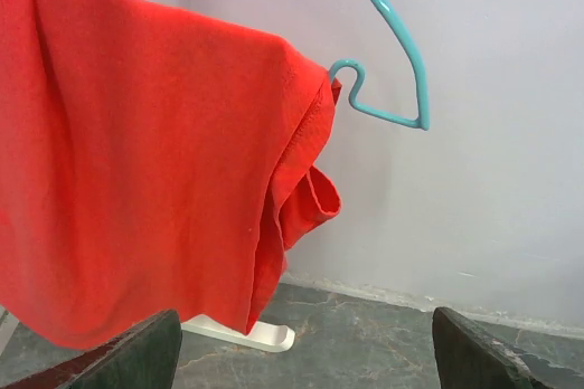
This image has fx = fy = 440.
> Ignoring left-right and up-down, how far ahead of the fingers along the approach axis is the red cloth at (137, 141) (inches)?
approximately 6.6 in
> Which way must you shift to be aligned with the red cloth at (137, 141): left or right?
left
